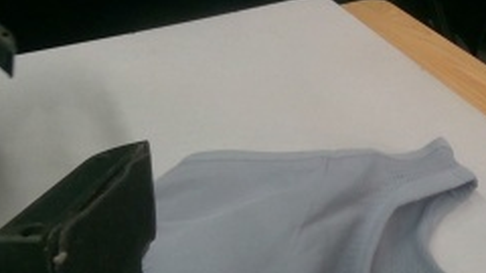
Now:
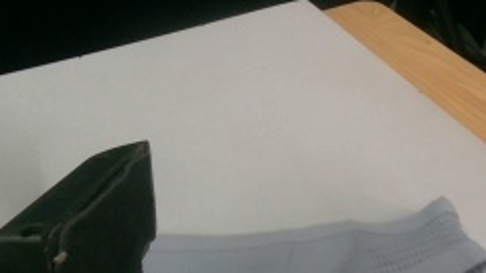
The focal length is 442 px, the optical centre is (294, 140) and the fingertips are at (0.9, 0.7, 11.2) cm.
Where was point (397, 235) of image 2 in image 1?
[406, 160]
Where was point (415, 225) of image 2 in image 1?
[419, 156]
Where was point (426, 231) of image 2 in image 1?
[427, 159]
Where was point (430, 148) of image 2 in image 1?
[431, 108]
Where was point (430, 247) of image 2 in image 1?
[430, 169]
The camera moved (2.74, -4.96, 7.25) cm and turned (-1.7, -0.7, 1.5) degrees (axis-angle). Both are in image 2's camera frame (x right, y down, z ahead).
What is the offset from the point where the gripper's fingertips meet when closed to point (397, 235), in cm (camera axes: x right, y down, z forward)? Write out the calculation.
Same point in image 1: (406, 160)
Lens distortion: small
Corrected for the turn = (406, 160) rotated by (1.7, 0.7, -1.5) degrees = (412, 144)
Parallax in y = 144 - 235 = -91 px
Pixels from centre = 144 - 140 = 4 px
Depth = (focal length · move down - pixels from centre · move ahead) / parallax = (442 · (-4.96) - 4 · 7.25) / (-91) = (-2192.32 - 29) / (-91) = -2221.32 / (-91) = 24.4 cm
Right of the camera = (x - centre x) · depth / focal length = (397 - 294) · 24.4 / 442 = 5.7 cm
Down from the camera = (y - centre y) · depth / focal length = (235 - 140) · 24.4 / 442 = 5.2 cm
From the fingertips = (right, down, depth) - fingertips = (5.7, 5.2, 24.4) - (0.9, 0.7, 11.2) = (4.8, 4.5, 13.2) cm
Between the fingers? no
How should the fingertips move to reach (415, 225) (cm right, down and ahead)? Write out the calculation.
Same point in image 1: (419, 156)
Lens distortion: small
Corrected for the turn = (419, 156) rotated by (1.7, 0.7, -1.5) degrees = (425, 140)
Parallax in y = 140 - 225 = -85 px
Pixels from centre = 140 - 140 = 0 px
Depth = (focal length · move down - pixels from centre · move ahead) / parallax = (442 · (-4.96) - 0 · 7.25) / (-85) = (-2192.32 - 0) / (-85) = -2192.32 / (-85) = 25.8 cm
Right of the camera = (x - centre x) · depth / focal length = (415 - 294) · 25.8 / 442 = 7.1 cm
Down from the camera = (y - centre y) · depth / focal length = (225 - 140) · 25.8 / 442 = 5.0 cm
From the fingertips = (right, down, depth) - fingertips = (7.1, 5.0, 25.8) - (0.9, 0.7, 11.2) = (6.2, 4.3, 14.6) cm
Between the fingers? no
